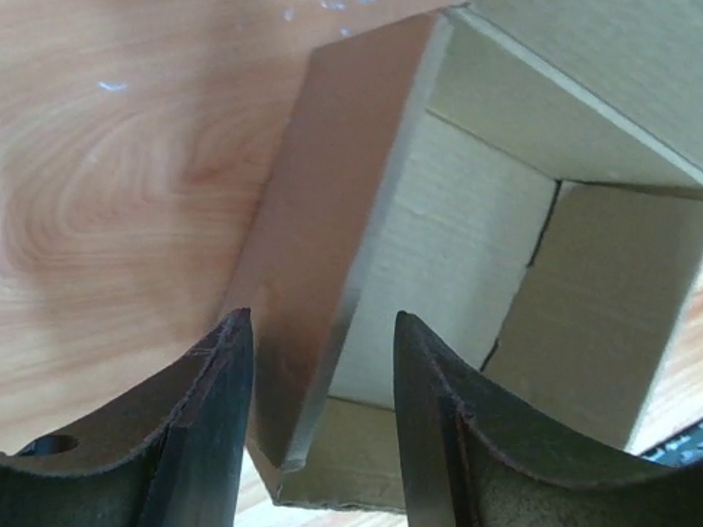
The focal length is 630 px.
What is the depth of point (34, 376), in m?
0.165
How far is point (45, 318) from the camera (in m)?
0.163
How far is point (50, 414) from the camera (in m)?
0.168
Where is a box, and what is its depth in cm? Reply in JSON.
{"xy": [476, 204], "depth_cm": 21.0}
